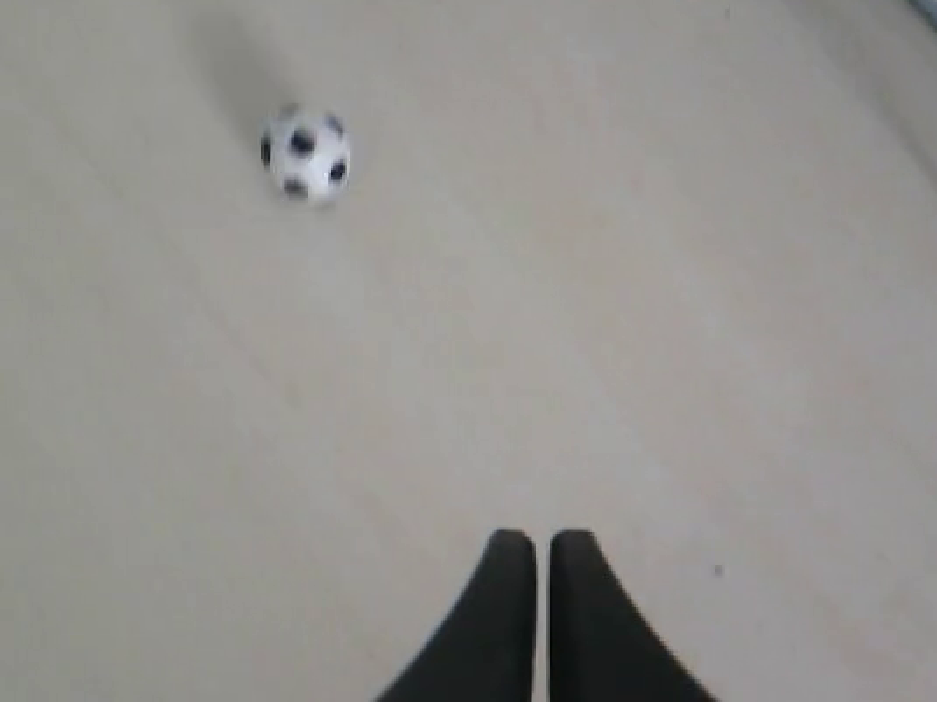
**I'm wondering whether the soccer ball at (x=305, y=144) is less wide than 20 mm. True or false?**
False

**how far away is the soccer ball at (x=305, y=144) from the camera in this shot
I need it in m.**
That's 0.380 m.

